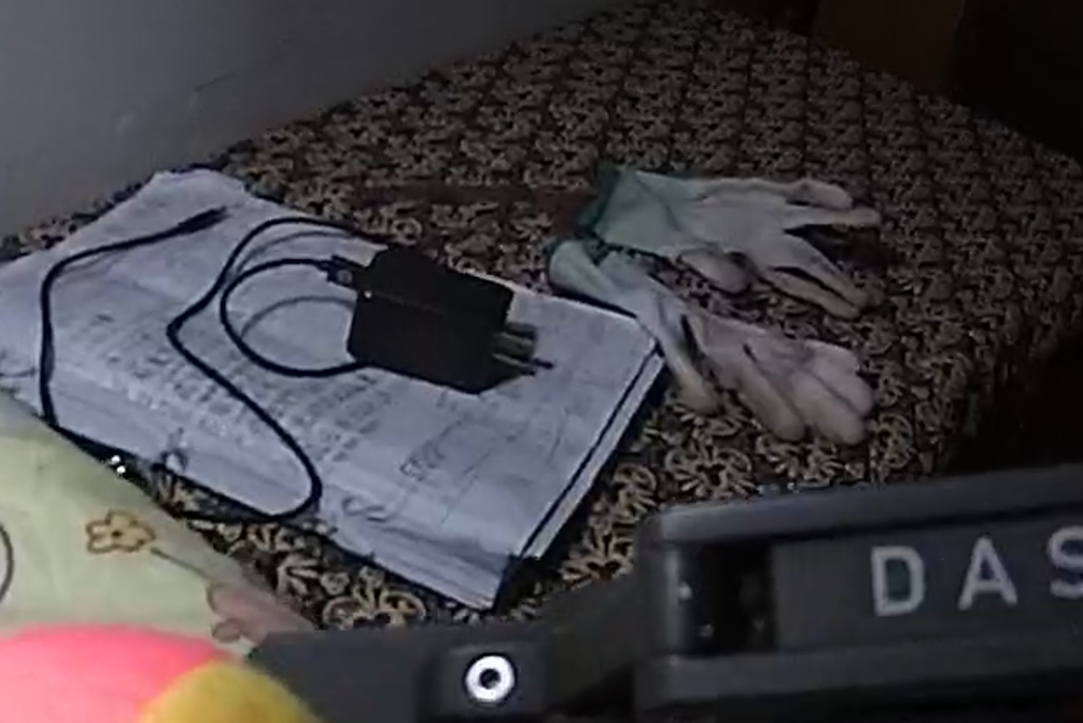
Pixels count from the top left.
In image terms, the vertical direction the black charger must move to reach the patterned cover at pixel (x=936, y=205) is up.
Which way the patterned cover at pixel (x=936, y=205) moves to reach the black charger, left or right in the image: left.
